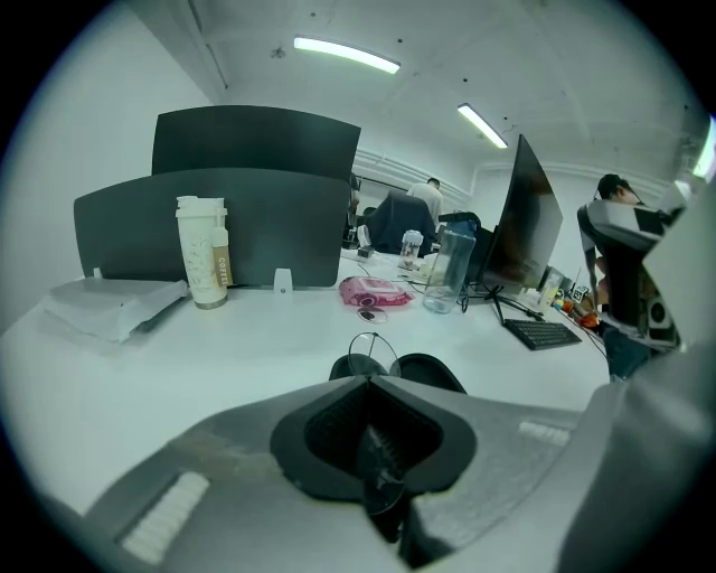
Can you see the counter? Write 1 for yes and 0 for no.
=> 1
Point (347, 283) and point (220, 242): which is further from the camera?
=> point (347, 283)
